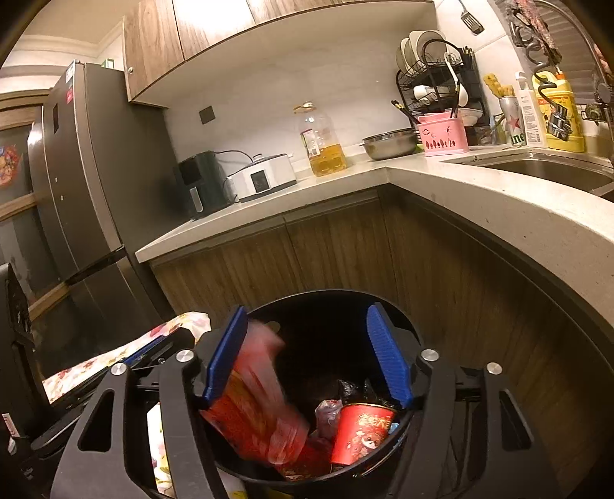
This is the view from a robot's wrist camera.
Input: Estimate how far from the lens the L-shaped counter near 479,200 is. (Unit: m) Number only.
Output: 0.198
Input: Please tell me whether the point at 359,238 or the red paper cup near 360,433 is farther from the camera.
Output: point at 359,238
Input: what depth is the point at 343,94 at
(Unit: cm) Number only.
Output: 100.7
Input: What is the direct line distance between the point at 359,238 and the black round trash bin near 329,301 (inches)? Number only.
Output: 18.5
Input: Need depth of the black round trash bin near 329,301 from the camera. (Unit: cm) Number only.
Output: 27.6
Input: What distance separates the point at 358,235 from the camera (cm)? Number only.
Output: 70.9
